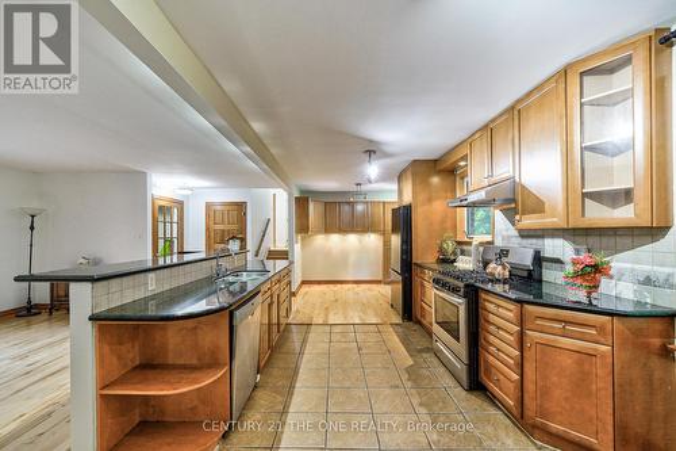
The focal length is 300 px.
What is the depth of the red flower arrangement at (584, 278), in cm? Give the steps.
Opposite edges: (599, 255), (575, 289)
Real size ≈ 25.5 cm
Apparent size = √((599 − 575)² + (289 − 255)²) = 42 px
Depth = focal length × real size ÷ apparent size = 300 × 25.5 ÷ 42 = 182.1 cm
